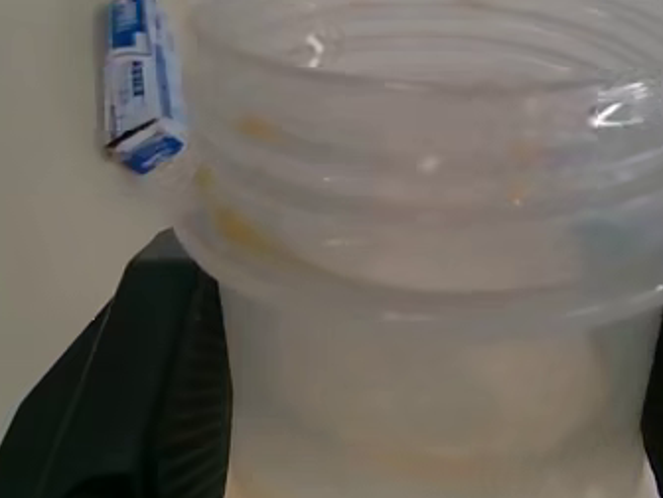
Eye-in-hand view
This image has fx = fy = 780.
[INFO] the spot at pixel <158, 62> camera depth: 47.9 centimeters
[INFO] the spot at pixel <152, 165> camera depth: 45.5 centimeters
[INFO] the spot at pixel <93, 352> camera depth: 6.9 centimeters
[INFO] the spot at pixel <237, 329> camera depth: 7.5 centimeters
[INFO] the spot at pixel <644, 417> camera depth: 8.4 centimeters
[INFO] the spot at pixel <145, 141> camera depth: 43.7 centimeters
